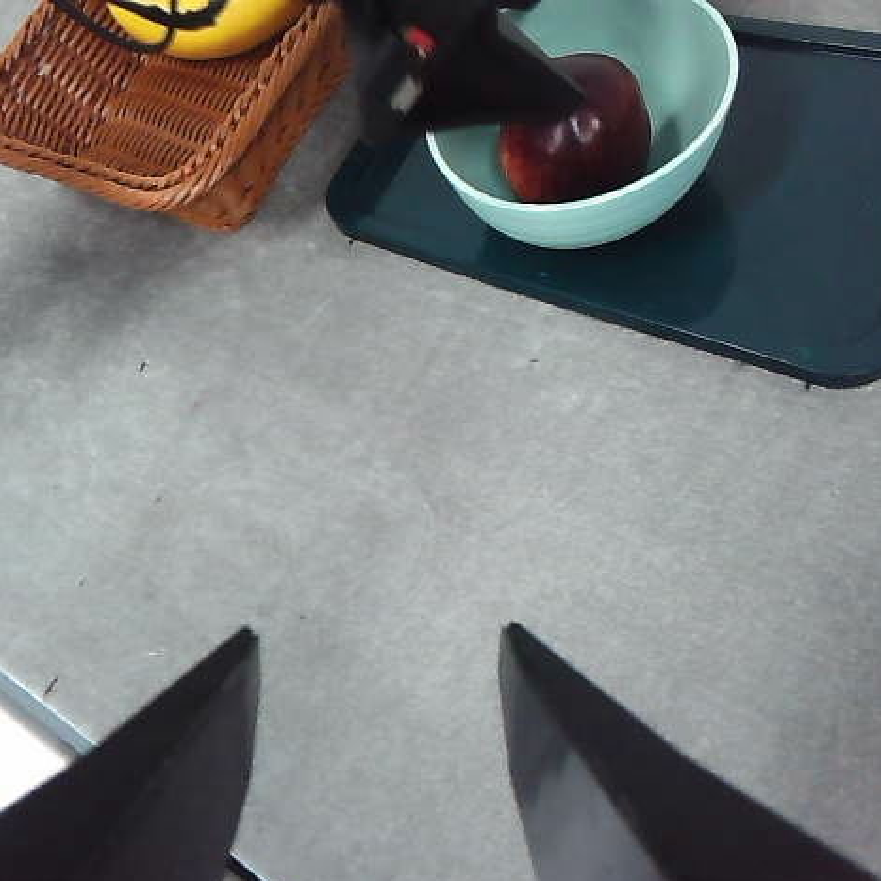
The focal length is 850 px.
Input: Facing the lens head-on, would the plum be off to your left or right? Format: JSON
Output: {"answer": "left"}
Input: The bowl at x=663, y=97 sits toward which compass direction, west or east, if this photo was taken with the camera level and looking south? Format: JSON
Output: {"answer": "west"}
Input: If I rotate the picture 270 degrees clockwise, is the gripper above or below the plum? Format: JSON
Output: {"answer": "below"}
